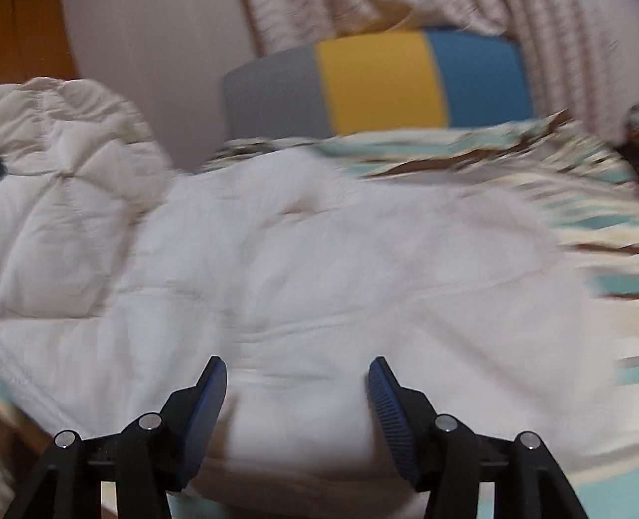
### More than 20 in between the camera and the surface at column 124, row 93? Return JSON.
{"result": true}

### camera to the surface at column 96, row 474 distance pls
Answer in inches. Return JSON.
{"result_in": 2.0}

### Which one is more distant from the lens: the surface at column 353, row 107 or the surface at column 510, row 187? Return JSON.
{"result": "surface at column 353, row 107"}

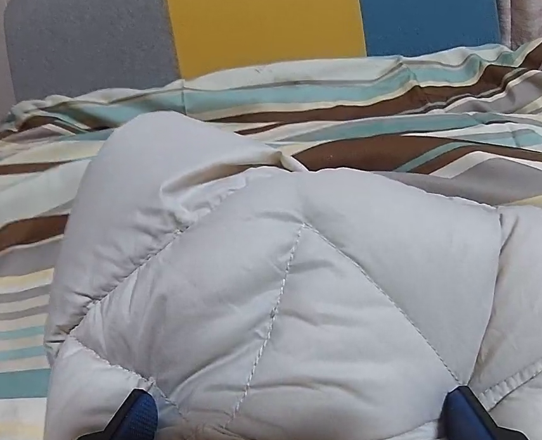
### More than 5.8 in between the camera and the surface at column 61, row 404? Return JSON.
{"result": false}

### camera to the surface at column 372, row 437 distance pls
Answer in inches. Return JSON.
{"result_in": 3.3}

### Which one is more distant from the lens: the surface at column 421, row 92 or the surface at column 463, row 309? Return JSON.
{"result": "surface at column 421, row 92"}

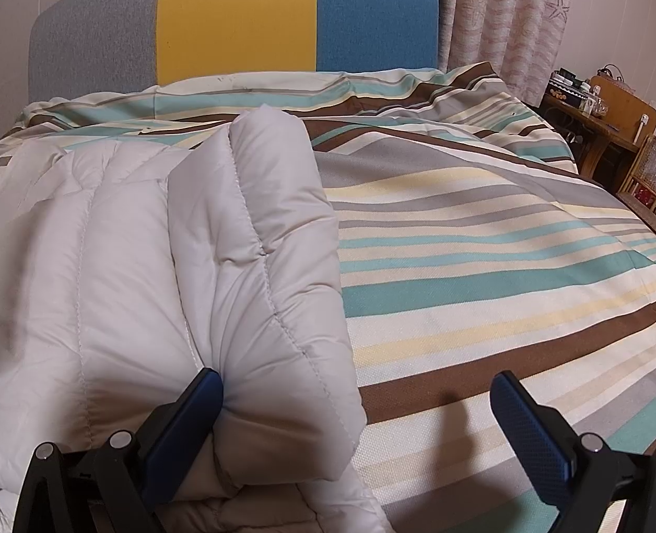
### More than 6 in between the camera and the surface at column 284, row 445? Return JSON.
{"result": false}

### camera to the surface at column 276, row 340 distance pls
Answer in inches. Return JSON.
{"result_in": 3.8}

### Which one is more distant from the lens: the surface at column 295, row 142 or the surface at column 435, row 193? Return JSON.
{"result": "surface at column 435, row 193"}

